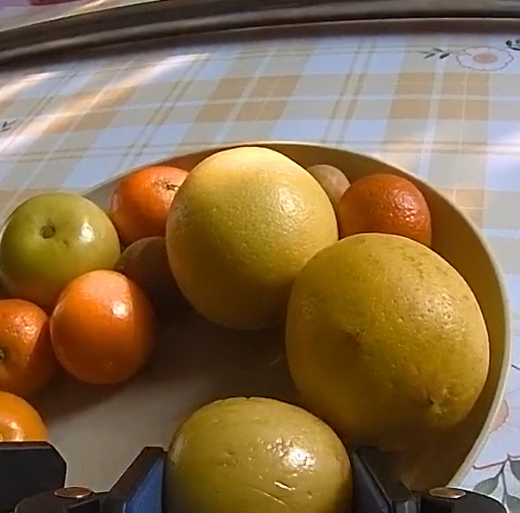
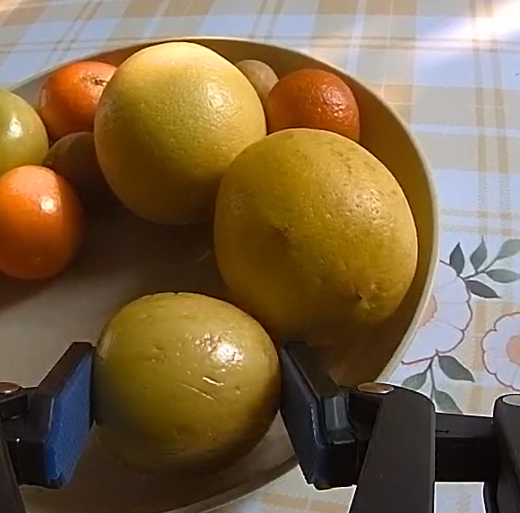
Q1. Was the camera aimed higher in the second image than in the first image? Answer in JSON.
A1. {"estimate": "no"}

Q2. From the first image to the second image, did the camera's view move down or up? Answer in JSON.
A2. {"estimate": "down"}

